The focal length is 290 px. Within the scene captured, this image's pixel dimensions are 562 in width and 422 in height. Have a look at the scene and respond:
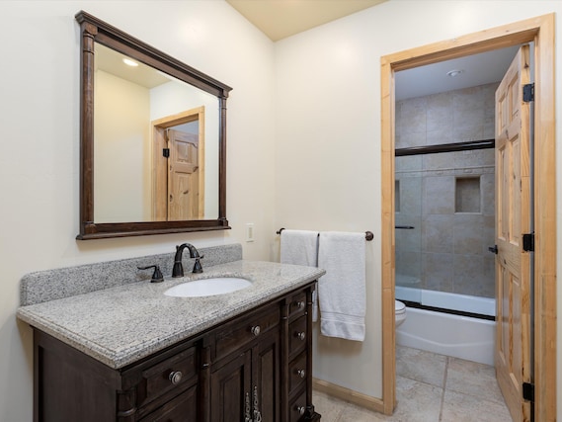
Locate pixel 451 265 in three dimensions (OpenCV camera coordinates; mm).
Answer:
(1838, 582, 3122)

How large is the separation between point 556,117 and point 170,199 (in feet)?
6.18

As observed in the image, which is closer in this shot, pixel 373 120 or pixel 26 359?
pixel 26 359

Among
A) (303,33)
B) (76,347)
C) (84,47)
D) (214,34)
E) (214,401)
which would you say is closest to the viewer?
(76,347)

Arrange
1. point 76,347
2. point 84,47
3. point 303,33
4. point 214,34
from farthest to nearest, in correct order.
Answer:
point 303,33
point 214,34
point 84,47
point 76,347

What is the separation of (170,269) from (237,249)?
0.49m

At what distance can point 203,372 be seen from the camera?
923 mm

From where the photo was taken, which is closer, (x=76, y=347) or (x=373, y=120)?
(x=76, y=347)

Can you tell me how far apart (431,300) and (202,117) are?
292 cm

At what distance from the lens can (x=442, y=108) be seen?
310 centimetres

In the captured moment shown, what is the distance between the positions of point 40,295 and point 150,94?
0.94m

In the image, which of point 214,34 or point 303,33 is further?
point 303,33

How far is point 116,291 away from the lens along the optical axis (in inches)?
46.0

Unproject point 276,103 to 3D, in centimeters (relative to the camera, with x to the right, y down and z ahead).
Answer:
(-4, -81, 222)

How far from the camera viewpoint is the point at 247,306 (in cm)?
103

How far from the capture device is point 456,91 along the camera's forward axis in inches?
119

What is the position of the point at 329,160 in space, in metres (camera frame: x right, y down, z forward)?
(0.33, -0.34, 1.96)

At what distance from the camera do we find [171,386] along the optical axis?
0.84 meters

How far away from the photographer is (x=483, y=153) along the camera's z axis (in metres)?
2.96

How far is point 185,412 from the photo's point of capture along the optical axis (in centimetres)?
89

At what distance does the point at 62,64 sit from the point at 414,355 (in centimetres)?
293

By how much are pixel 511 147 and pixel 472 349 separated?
1594 millimetres

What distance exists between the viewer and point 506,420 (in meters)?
1.68
